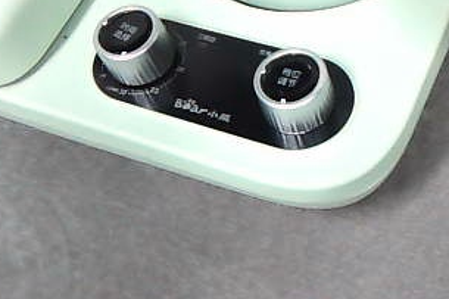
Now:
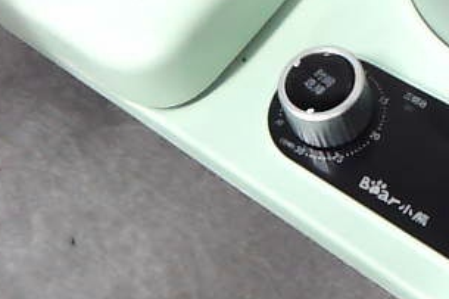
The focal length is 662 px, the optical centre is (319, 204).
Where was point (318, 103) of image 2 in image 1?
[127, 46]
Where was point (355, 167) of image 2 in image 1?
[169, 93]
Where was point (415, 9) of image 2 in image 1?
out of view
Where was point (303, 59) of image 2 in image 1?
[110, 19]
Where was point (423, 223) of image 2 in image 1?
[227, 120]
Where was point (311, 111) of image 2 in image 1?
[123, 53]
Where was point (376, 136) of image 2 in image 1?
[181, 69]
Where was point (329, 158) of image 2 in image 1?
[147, 92]
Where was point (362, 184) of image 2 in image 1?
[177, 104]
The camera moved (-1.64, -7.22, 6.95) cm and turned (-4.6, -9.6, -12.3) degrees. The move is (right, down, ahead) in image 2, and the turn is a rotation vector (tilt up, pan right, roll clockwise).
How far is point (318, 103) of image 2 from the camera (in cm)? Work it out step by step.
Match in image 1: (127, 46)
Lens distortion: small
Without the rotation = (127, 46) rotated by (4.6, 9.6, 12.3) degrees = (282, -31)
Parallax in y = -31 − 103 = -134 px
Pixels from centre = -31 − 204 = -235 px
Depth = (focal length × move down − pixels from centre × move ahead) / parallax = (662 × (-7.22) − (-235) × 6.95) / (-134) = (-4779.64 − (-1633.25)) / (-134) = -3146.39 / (-134) = 23.5 cm
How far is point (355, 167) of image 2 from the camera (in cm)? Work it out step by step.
Match in image 1: (169, 93)
Lens distortion: small
Without the rotation = (169, 93) rotated by (4.6, 9.6, 12.3) degrees = (312, 23)
Parallax in y = 23 − 167 = -144 px
Pixels from centre = 23 − 204 = -181 px
Depth = (focal length × move down − pixels from centre × move ahead) / parallax = (662 × (-7.22) − (-181) × 6.95) / (-144) = (-4779.64 − (-1257.95)) / (-144) = -3521.69 / (-144) = 24.5 cm
